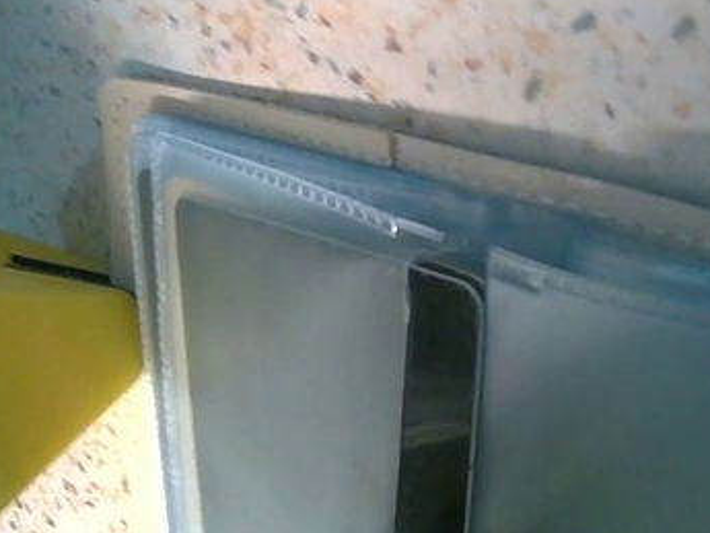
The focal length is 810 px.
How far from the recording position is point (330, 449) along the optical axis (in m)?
0.11

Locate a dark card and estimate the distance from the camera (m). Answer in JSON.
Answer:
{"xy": [435, 449], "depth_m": 0.094}

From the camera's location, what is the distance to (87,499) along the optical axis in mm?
186

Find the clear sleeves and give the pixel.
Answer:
[280,387]

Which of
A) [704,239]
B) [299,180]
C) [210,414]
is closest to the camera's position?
[704,239]

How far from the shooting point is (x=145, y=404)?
0.15 meters

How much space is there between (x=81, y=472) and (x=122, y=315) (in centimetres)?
6.3

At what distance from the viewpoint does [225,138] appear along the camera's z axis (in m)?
0.12

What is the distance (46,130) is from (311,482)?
0.09 meters

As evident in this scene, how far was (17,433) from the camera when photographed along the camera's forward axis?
0.12 meters

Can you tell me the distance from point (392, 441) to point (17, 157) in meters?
0.10

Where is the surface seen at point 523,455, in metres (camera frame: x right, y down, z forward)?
(0.018, 0.021, 0.086)

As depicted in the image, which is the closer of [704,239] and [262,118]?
[704,239]

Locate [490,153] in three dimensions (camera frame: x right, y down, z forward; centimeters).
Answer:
(1.5, -1.3, 9.1)

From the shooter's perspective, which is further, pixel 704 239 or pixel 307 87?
pixel 307 87

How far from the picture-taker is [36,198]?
16.2 centimetres

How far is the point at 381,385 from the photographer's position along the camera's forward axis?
0.321 ft

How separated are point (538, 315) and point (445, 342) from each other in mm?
12

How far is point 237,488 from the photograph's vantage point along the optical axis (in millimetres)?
129
